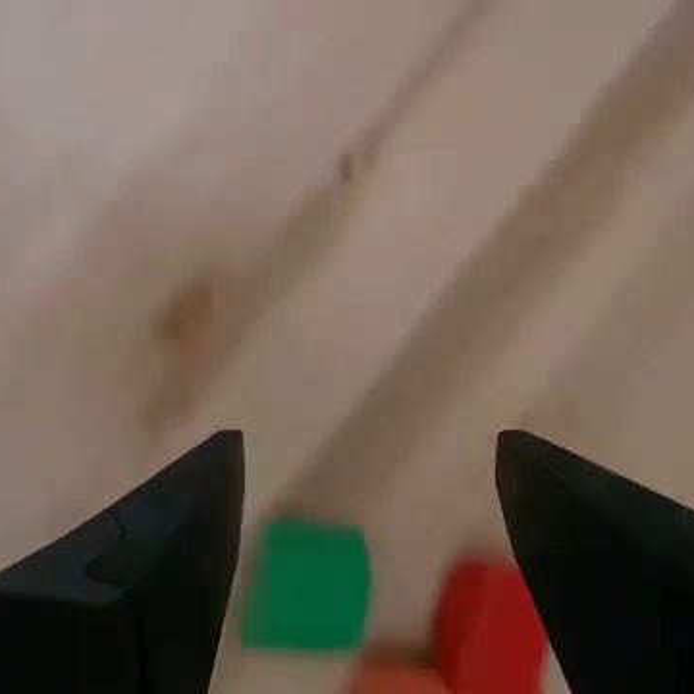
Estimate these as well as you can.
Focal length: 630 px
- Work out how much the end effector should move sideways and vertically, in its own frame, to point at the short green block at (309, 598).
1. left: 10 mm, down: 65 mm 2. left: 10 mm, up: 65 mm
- 1.
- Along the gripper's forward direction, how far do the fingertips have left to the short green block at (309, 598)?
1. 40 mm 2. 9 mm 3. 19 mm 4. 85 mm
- 1.
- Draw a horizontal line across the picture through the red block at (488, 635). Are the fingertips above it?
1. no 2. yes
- 2.
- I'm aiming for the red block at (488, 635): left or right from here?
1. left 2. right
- 2.
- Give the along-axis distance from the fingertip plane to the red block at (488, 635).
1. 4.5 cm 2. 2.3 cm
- 1.
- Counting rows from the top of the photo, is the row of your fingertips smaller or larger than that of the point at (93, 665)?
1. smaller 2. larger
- 1.
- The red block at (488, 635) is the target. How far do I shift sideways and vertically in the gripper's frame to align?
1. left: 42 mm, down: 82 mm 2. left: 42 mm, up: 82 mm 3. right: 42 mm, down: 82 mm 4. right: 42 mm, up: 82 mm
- 3.
